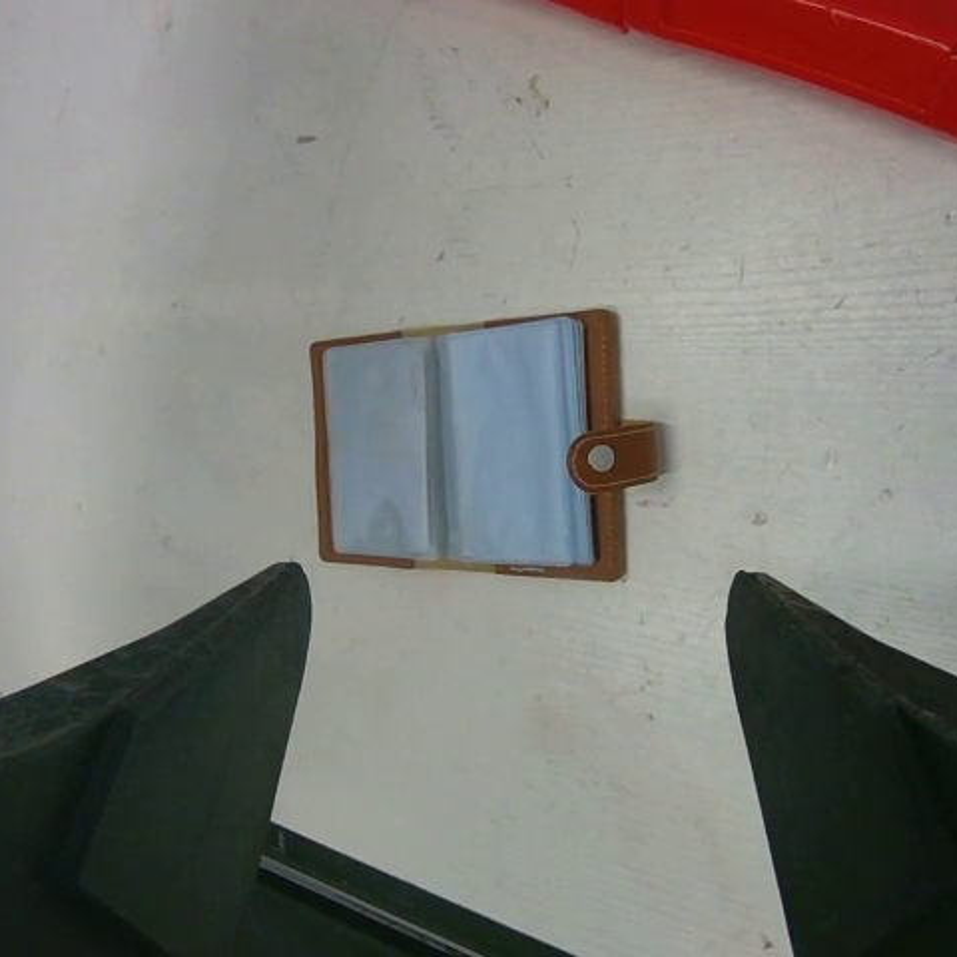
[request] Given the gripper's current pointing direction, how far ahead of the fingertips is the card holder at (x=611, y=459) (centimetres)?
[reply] About 11.7 cm.
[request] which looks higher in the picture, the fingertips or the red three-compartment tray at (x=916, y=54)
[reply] In the picture, the red three-compartment tray at (x=916, y=54) appears higher than the fingertips.
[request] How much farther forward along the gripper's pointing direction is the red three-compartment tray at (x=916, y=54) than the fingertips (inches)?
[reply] The red three-compartment tray at (x=916, y=54) is 6.0 in ahead.
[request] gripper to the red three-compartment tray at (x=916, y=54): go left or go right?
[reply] Looks like right.
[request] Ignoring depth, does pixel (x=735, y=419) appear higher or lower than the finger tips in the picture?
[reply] Pixel (x=735, y=419) is higher in the picture.
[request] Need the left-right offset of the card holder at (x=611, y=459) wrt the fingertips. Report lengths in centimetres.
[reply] Roughly 3.1 cm right for the card holder at (x=611, y=459).
